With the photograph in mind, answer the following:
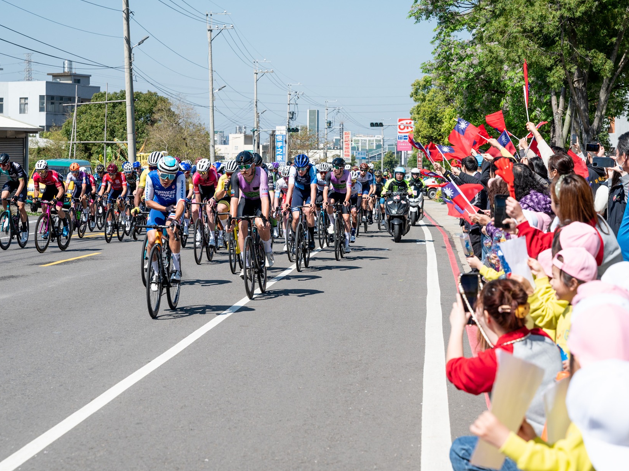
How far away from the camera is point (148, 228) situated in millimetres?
10153

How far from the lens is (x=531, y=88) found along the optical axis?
2777 centimetres

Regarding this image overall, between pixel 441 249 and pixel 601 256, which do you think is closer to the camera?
pixel 601 256

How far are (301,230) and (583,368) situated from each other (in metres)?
12.1

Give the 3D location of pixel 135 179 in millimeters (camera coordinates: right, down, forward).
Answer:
(-5093, -1585, 22304)

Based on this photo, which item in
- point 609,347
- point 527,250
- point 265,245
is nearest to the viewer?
point 609,347

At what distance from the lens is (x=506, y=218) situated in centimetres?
557

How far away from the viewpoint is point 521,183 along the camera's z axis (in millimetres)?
7118

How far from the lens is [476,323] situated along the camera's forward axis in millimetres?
3557

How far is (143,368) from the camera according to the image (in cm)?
707

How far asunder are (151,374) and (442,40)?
31.6 m

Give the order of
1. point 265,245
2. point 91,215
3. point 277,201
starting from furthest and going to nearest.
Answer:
1. point 91,215
2. point 277,201
3. point 265,245

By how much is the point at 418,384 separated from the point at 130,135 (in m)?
30.9

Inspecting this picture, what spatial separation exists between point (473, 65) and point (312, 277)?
71.6ft

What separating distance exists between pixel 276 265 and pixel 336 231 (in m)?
1.84

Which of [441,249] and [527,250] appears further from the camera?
[441,249]

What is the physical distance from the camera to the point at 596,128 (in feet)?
79.3

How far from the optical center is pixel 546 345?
331 centimetres

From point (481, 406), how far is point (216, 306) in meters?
5.15

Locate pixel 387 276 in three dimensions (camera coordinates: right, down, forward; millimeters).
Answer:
(1271, 724, 13585)

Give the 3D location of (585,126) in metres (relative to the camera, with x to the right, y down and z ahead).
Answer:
(8.20, -3.30, 23.37)

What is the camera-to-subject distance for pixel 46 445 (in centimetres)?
507

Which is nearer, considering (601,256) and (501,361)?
(501,361)
